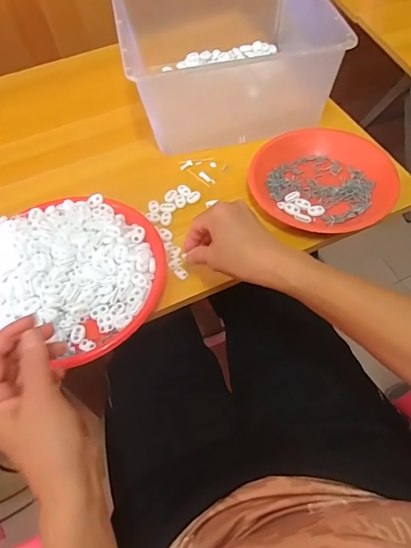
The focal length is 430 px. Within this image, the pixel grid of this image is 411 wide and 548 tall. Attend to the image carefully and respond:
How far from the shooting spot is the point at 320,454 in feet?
1.52

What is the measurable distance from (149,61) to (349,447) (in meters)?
0.77

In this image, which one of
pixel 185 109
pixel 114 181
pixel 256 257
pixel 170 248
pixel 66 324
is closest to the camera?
pixel 256 257

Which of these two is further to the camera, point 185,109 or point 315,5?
point 185,109

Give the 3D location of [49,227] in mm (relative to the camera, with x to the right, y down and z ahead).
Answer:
(-189, -57, 533)

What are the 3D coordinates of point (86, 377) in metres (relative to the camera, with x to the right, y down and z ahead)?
(-0.229, 0.199, 0.838)

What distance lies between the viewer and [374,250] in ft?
3.58

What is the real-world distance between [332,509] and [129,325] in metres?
0.27

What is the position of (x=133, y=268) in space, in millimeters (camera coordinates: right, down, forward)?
(-85, -6, 513)

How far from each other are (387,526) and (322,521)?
1.81 inches

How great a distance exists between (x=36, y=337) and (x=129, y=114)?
1.497 ft

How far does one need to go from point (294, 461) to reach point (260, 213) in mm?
306

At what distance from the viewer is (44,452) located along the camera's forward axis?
29.9cm

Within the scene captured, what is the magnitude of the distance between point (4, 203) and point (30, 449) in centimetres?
41.3

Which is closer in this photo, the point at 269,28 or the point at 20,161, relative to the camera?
the point at 20,161

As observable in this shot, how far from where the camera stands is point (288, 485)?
36.8 centimetres

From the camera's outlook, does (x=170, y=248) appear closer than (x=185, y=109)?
Yes

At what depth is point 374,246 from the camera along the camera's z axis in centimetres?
108.8

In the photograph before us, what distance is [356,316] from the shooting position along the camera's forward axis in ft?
1.23

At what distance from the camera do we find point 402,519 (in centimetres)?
31.8

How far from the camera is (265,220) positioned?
0.57 metres

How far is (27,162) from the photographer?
64.1cm

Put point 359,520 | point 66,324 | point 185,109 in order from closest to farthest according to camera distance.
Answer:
point 359,520, point 66,324, point 185,109
